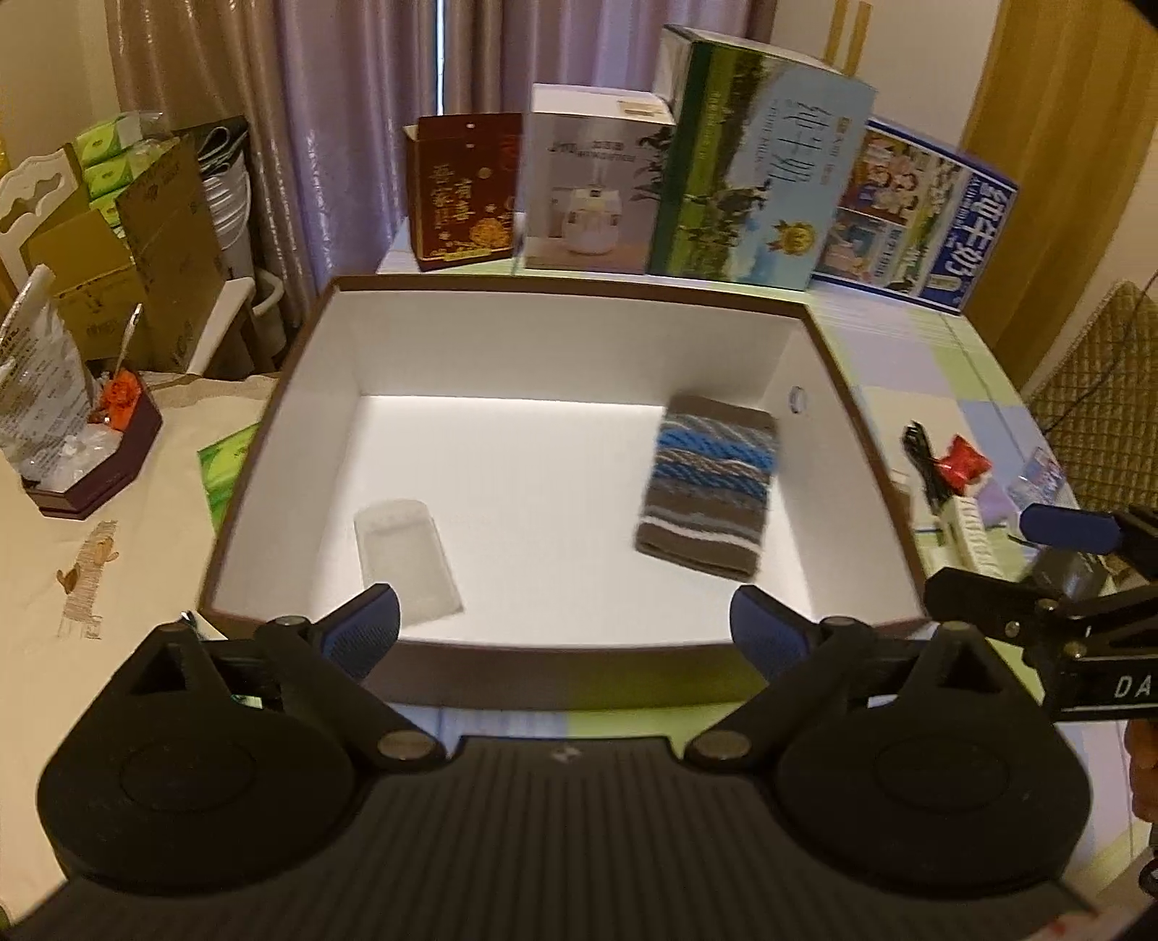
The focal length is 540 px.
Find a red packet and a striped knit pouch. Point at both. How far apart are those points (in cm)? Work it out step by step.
Red packet: at (960, 460), depth ≈ 41.0 cm
Striped knit pouch: at (713, 486), depth ≈ 36.8 cm
Difference in the image plane ≈ 26.7 cm
Depth difference = 41.0 - 36.8 = 4.2 cm
Distance = √(difference in the image plane² + depth difference²) = √(26.7² + 4.2²) = 27.0 cm
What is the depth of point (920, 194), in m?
0.497
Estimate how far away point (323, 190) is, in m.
1.261
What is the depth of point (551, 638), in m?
0.316
